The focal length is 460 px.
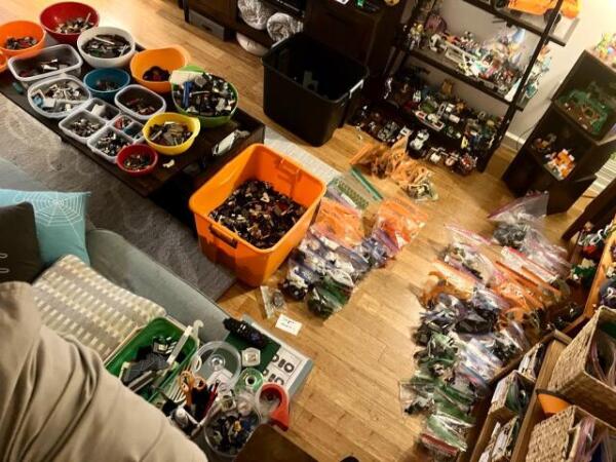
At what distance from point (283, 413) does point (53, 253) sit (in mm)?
849

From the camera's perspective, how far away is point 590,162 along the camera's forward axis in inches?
86.7

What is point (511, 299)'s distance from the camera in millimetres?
2088

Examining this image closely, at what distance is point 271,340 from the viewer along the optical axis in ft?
5.09

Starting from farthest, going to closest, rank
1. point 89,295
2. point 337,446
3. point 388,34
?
point 388,34, point 337,446, point 89,295

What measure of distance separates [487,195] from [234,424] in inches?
73.4

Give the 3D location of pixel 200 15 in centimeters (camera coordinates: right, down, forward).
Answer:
(-68, -137, 295)

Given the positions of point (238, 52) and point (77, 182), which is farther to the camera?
point (238, 52)

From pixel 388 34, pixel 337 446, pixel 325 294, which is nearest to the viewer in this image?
pixel 337 446

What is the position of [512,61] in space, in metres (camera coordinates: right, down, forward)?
(1.04, -0.86, 2.36)

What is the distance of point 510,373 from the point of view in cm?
162

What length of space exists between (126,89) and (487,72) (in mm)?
1723

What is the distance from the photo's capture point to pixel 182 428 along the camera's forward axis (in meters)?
1.22

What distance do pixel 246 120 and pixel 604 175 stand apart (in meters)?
1.97

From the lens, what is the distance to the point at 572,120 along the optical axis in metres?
2.15

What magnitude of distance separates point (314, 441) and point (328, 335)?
0.41m

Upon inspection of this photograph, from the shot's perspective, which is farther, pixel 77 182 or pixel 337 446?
pixel 77 182

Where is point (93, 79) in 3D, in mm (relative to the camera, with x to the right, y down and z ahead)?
(-861, -609, 1867)

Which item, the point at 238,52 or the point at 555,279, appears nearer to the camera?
the point at 555,279

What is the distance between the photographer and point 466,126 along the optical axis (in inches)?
101

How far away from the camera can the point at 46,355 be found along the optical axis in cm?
78

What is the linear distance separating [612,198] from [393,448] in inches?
60.3

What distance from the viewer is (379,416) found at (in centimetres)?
175
